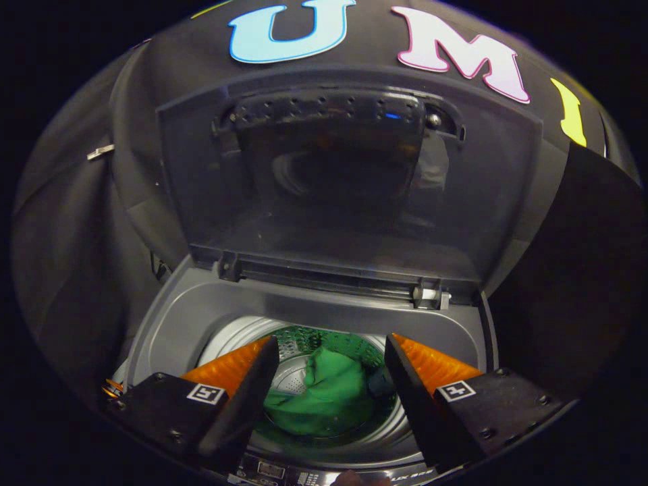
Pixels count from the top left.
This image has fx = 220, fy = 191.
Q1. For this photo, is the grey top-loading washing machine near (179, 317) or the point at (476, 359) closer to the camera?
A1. The point at (476, 359) is closer to the camera.

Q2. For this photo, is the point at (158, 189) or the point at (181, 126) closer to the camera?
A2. The point at (181, 126) is closer to the camera.

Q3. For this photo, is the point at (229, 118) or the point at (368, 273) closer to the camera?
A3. The point at (229, 118) is closer to the camera.

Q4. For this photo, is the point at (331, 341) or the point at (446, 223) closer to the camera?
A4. The point at (446, 223) is closer to the camera.

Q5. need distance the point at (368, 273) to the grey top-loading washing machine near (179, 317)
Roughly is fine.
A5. I'd say 22 centimetres.

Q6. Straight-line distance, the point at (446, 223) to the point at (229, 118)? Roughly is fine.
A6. Looks like 20 centimetres.

